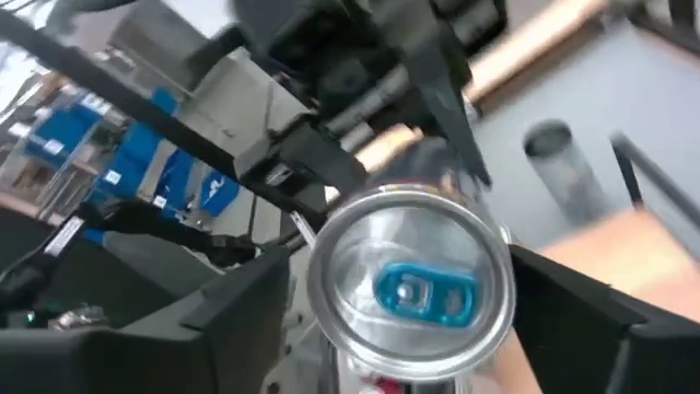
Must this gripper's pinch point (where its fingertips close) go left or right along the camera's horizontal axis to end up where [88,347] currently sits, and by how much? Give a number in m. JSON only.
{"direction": "left", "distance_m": 0.038}

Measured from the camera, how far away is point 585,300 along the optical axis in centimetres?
6.8

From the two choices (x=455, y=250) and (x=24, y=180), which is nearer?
(x=455, y=250)

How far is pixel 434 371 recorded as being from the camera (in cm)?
9.0

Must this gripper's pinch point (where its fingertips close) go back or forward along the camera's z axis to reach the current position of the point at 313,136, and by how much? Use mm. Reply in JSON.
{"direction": "forward", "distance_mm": 101}

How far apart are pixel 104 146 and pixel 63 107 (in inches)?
17.82

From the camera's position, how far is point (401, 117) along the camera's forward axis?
224 millimetres

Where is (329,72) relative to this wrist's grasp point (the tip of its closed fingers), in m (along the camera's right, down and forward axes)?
(-0.023, -0.092, 0.096)

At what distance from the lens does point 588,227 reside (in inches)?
19.16

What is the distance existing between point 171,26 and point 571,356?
18.464ft

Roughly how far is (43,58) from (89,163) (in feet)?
10.733

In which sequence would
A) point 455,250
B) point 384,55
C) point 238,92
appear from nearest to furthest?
1. point 455,250
2. point 384,55
3. point 238,92

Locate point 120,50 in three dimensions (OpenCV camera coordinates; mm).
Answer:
(-2685, -1729, 4060)

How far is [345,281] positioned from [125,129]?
431.2 centimetres

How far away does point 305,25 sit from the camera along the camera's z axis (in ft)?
0.553

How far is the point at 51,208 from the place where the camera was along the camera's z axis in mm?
2895

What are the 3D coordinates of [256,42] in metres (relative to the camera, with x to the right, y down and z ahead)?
(-0.047, -0.078, 0.174)

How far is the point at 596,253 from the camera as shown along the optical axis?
16.76 inches

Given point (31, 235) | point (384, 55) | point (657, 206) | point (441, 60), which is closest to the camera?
point (441, 60)

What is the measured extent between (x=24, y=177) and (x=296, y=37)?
12.476 ft

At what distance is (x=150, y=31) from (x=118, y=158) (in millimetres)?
1999

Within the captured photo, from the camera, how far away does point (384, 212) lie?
0.090m

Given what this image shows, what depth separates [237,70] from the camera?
5.409m

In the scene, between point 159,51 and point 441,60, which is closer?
point 441,60

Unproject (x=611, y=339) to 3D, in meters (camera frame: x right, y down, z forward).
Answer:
(0.047, 0.025, 0.062)

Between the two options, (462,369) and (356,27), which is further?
(356,27)

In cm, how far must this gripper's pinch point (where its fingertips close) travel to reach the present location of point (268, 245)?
95.9
